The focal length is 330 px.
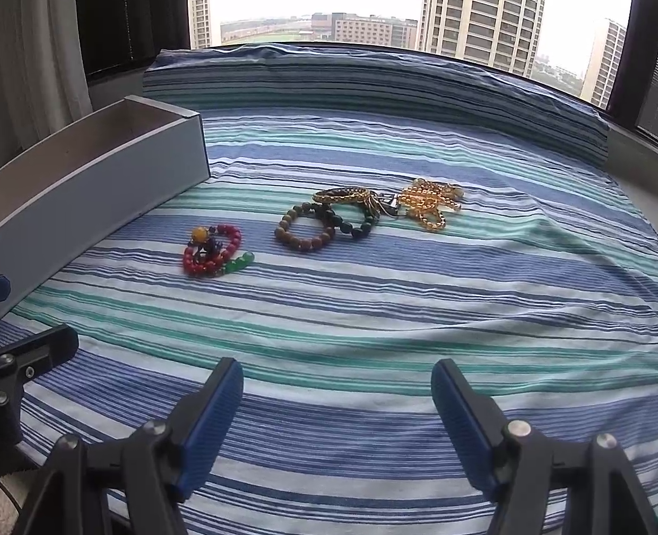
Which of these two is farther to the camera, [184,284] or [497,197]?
[497,197]

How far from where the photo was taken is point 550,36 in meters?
0.563

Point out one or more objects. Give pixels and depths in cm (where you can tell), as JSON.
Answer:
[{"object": "dark bead bracelet", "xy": [357, 223]}, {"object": "long white box", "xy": [75, 193], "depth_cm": 28.4}, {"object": "brown bead bracelet", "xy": [304, 227]}, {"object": "gold chain", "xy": [429, 201]}, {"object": "red bead bracelet", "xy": [211, 249]}]

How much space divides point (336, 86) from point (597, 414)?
718mm

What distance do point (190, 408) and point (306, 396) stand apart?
0.154m

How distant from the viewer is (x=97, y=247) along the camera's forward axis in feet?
1.098

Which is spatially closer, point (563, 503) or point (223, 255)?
point (563, 503)

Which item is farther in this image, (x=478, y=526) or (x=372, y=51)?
(x=372, y=51)

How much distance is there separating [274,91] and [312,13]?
286 mm

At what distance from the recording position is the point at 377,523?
16.0 centimetres

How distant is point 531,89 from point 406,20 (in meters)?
0.360

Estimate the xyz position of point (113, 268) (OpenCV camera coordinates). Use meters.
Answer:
(-0.243, 0.000, 0.310)

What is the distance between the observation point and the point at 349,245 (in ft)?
1.129

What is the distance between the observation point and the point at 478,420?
77 millimetres

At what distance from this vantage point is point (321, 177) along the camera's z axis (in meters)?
0.442

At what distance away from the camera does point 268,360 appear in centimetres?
24.7

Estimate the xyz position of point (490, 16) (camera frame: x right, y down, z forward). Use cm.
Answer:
(41.3, -65.5, 58.0)

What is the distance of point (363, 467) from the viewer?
0.617 feet
